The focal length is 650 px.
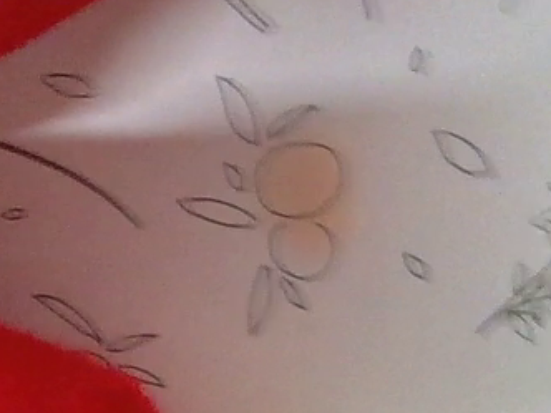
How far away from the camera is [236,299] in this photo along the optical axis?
94mm

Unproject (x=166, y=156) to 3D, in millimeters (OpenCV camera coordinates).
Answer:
(-15, -7, 92)

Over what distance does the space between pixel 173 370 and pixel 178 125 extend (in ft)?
0.116

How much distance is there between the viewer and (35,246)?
0.088 metres

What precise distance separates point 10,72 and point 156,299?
0.038m

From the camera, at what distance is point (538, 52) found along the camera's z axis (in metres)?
0.103

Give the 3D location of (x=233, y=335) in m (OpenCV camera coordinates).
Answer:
(-0.006, 0.019, 0.094)

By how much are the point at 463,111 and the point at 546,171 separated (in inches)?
0.61

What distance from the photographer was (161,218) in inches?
3.62

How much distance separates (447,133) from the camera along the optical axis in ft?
0.329

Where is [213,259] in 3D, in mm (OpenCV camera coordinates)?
(-9, 8, 93)

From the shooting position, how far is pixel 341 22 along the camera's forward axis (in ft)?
0.318

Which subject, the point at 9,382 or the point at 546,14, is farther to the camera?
the point at 546,14

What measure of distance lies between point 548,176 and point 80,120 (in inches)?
2.71

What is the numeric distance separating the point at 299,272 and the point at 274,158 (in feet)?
0.055

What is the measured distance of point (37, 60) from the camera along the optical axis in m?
0.089

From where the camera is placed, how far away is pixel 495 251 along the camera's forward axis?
0.101 meters

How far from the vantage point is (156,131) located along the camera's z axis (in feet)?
0.301
